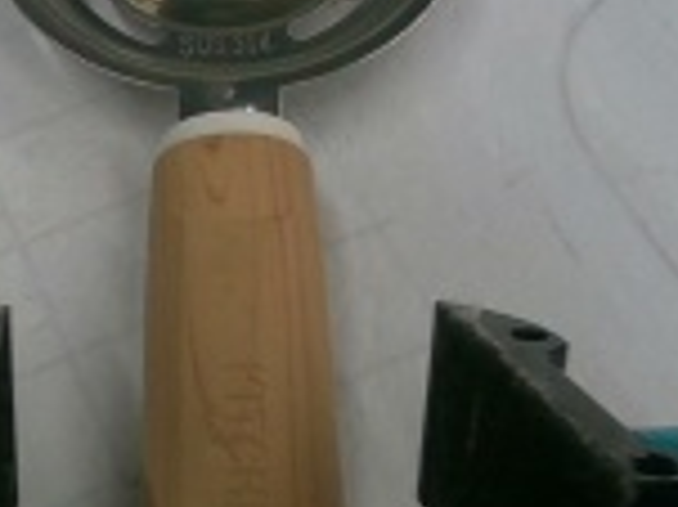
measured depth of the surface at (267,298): 11.6 centimetres.
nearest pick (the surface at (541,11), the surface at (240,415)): The surface at (240,415).
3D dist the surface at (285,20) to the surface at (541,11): 4.3 centimetres.
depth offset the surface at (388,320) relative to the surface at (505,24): -2.8 centimetres.
